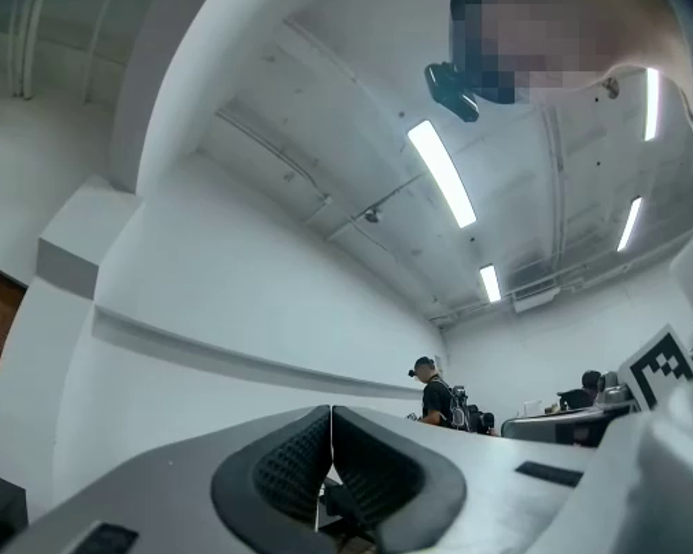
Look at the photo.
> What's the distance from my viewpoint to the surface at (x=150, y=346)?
Roughly 0.90 m.
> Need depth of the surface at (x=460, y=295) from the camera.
Maybe 4.16 m.
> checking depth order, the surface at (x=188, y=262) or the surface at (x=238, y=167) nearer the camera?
The surface at (x=188, y=262), it seems.
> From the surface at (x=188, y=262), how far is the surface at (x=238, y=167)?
Approximately 1.18 m.
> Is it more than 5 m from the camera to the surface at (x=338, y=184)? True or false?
False
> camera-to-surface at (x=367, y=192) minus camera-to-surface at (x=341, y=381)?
by 0.40 m
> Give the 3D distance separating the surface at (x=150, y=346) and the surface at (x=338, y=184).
~2.28 m
